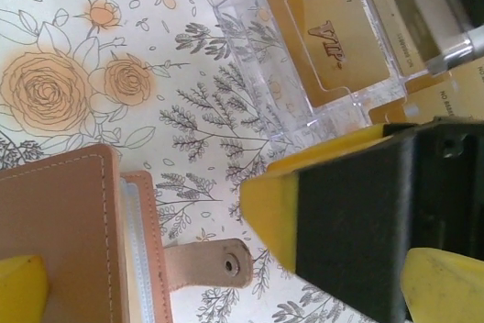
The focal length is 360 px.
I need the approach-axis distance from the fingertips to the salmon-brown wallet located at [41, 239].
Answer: 0.3 in
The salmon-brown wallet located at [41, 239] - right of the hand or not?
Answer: no
